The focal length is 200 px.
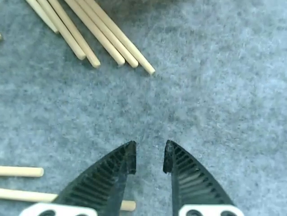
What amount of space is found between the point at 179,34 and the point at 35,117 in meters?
0.117

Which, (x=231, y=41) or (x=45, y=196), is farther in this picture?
(x=231, y=41)

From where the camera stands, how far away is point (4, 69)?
14.1cm

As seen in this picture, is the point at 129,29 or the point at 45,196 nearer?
the point at 45,196

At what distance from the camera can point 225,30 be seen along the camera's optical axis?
152mm

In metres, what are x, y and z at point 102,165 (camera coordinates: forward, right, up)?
(0.102, -0.023, -0.029)

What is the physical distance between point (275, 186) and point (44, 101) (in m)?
0.167

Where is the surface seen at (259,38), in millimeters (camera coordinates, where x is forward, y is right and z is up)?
(151, 83, 52)

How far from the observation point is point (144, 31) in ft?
0.490

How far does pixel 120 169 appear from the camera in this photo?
10.0 centimetres

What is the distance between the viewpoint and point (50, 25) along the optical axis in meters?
0.145

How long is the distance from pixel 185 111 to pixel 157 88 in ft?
0.083

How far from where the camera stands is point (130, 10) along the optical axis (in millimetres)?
151

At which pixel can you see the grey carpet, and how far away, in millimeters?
(215, 90), 144 millimeters

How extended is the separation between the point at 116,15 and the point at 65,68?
5.4 centimetres

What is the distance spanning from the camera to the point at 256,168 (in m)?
0.138

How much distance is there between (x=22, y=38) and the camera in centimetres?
14.5
